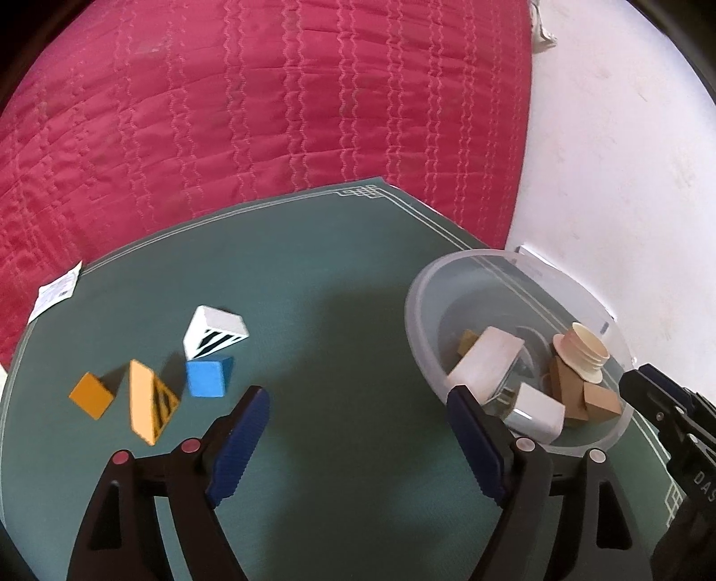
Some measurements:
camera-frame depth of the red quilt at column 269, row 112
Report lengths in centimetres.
36.2

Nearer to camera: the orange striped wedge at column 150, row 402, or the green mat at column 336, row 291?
orange striped wedge

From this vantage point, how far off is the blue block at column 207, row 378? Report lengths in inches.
7.0

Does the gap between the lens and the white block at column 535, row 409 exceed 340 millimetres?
nope

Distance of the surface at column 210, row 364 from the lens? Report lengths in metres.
0.179

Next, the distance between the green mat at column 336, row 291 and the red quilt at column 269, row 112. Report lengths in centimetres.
36.1

